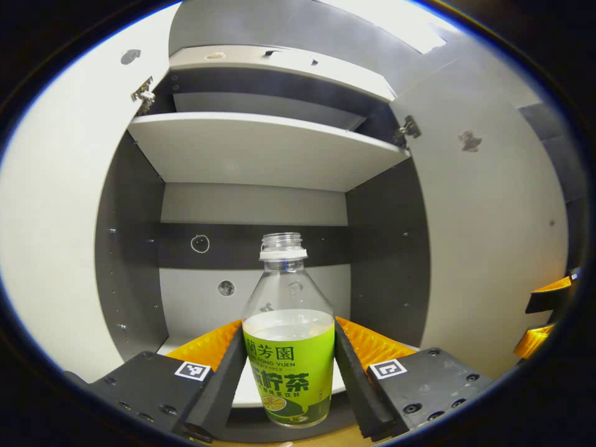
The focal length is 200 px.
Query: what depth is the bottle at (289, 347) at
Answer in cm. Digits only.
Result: 9.1
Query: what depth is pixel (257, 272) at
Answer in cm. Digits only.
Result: 44.0
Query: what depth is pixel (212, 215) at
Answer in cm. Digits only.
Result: 43.0
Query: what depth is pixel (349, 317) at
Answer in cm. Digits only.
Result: 50.4
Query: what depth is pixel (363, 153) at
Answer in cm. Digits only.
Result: 33.3
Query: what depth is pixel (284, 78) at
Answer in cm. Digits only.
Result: 29.0
